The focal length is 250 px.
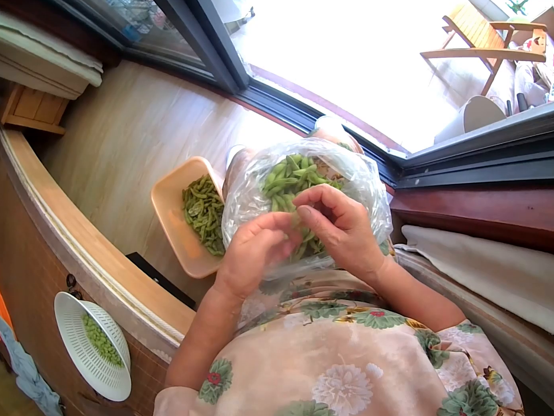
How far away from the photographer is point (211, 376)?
8.20 inches

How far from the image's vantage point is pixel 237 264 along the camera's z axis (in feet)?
0.916

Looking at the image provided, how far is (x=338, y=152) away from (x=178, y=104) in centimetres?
84.0

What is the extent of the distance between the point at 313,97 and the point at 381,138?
29.4cm

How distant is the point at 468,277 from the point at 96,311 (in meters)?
0.740

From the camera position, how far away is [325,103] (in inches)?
33.03

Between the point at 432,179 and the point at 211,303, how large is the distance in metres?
0.615

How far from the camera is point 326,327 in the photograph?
0.239m

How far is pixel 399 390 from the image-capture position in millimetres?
154

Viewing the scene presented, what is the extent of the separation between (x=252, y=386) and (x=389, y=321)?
0.521ft

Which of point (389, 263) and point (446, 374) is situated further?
point (389, 263)

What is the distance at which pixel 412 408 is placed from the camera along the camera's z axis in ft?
0.440

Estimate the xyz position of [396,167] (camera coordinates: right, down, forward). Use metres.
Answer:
(0.450, -0.157, 0.842)

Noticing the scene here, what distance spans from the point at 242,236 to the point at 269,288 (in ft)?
0.430

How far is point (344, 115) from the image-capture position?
826 mm

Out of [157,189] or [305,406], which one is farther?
[157,189]

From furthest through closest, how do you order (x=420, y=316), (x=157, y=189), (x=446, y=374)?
(x=157, y=189) > (x=420, y=316) > (x=446, y=374)

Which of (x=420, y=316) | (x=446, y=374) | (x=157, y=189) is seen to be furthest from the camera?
(x=157, y=189)

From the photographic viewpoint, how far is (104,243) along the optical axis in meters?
0.588

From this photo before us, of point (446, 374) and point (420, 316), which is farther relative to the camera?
point (420, 316)

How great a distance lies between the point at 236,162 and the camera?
44.0cm

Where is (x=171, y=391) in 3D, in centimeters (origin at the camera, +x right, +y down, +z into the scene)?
(-14.8, 24.9, 24.3)

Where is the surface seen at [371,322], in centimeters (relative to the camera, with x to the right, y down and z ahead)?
(10.2, 12.2, 22.8)
